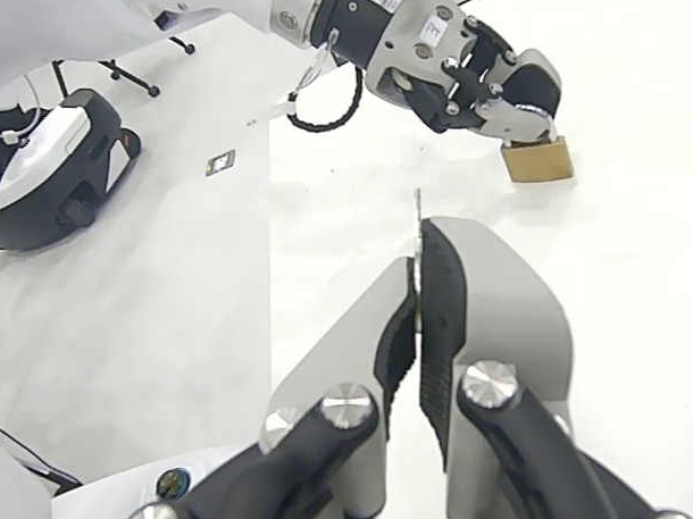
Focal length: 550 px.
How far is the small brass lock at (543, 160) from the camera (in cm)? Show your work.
True span: about 4.3 cm
Edge pixels: (506, 167), (570, 156)
Span in the image = sqrt((570 - 506)^2 + (167 - 156)^2) = 65 px
Distance from the camera = focal length * true span / span in the image = 550 * 4.3 / 65 = 36.4 cm
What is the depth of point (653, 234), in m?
0.321
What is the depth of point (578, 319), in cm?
30.3
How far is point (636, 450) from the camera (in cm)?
24.6
